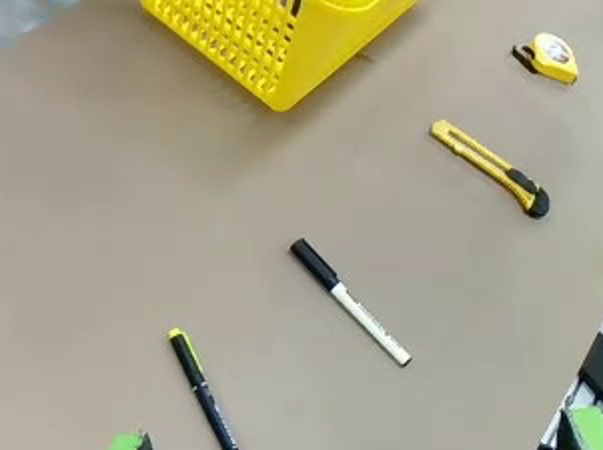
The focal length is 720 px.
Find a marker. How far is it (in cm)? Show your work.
Pixel: (301, 249)
Endpoints: (294, 242), (405, 362)
Span in pixels = sqrt((405 - 294)^2 + (362 - 242)^2) = 163 px
Physical span: about 13.7 cm
Depth = focal length * physical span / span in pixels = 720 * 13.7 / 163 = 60.5 cm
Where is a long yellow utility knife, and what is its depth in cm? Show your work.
Pixel: (533, 199)
Endpoints: (439, 121), (546, 211)
Span in pixels = sqrt((546 - 439)^2 + (211 - 121)^2) = 140 px
Physical span: about 14.4 cm
Depth = focal length * physical span / span in pixels = 720 * 14.4 / 140 = 74.1 cm
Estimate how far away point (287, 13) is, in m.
0.551
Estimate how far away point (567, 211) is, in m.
0.737
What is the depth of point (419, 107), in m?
0.741
